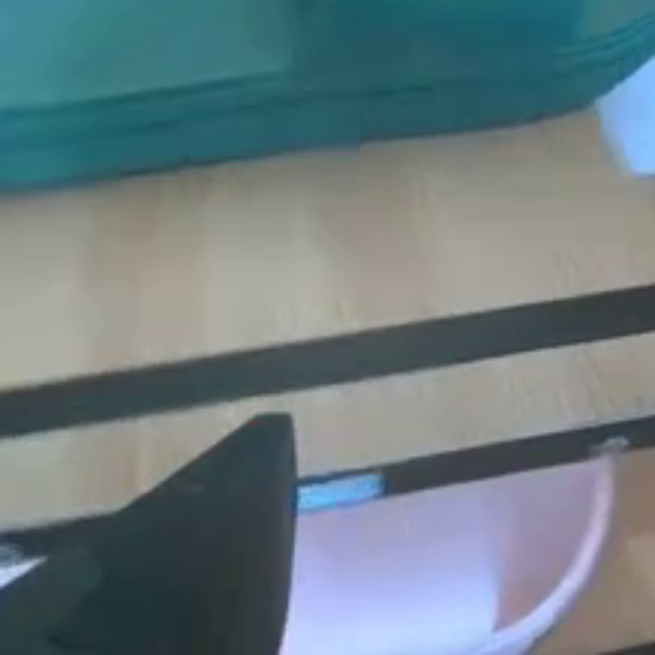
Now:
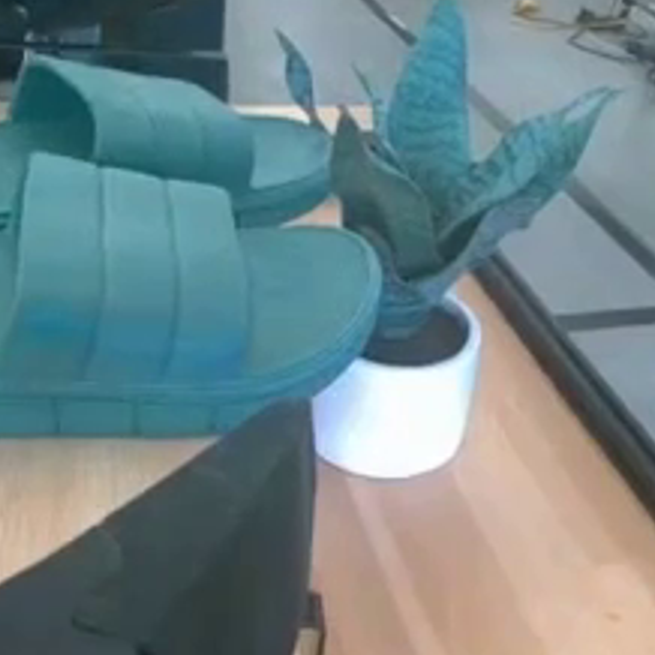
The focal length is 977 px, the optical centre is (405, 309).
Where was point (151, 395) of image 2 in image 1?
[478, 76]
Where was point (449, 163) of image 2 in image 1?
out of view
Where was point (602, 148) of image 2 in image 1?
out of view
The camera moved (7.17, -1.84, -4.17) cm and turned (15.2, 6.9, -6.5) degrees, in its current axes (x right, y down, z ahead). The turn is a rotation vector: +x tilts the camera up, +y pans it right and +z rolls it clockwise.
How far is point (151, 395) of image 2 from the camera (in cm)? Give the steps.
In image 1: (478, 76)
Lens distortion: small
With the camera's turn undone = (478, 76) rotated by (-15.2, -6.9, 6.5) degrees = (370, 342)
Parallax in x = 370 − 151 = 219 px
Pixels from centre = 370 − 405 = -35 px
Depth = (focal length × move right − pixels from centre × move ahead) ÷ parallax = (977 × 7.17 − (-35) × (-4.17)) ÷ 219 = (7005.09 − 145.95) ÷ 219 = 6859.14 ÷ 219 = 31.3 cm
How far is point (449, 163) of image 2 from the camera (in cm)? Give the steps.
In image 1: out of view, so can't triangulate
Depth ≈ 49.0 cm
